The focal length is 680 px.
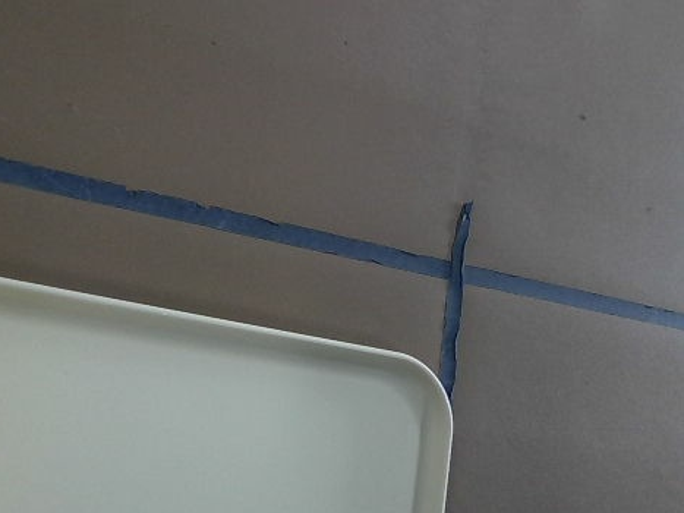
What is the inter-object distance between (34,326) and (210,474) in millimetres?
93

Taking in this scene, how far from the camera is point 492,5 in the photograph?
39.0 cm

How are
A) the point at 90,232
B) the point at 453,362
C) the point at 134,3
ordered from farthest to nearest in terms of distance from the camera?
the point at 453,362 → the point at 134,3 → the point at 90,232

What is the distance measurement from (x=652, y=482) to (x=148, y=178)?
32.4 cm

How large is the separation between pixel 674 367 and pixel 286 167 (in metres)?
0.267

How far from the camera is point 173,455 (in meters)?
0.284

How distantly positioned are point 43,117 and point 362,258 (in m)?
0.154

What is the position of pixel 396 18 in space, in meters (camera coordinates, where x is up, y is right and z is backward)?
(0.127, 0.029, -0.361)

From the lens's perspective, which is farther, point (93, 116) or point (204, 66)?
point (204, 66)

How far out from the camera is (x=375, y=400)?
323 millimetres

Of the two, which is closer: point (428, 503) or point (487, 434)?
point (428, 503)

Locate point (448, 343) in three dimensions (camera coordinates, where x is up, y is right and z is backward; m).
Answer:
(-0.045, 0.055, -0.347)

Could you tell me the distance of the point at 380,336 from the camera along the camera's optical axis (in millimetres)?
331

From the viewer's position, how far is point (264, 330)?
299mm

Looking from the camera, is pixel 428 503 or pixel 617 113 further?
pixel 617 113

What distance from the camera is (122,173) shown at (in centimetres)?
29.3

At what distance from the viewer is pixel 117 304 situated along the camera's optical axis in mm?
276

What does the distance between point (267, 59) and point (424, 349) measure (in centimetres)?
16.1

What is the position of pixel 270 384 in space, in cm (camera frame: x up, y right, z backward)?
(-5.7, -3.2, -30.4)

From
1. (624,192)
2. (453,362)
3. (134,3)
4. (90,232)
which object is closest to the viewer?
(90,232)

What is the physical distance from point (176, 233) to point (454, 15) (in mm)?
200

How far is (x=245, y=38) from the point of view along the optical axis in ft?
1.065

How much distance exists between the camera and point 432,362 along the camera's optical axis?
341 millimetres
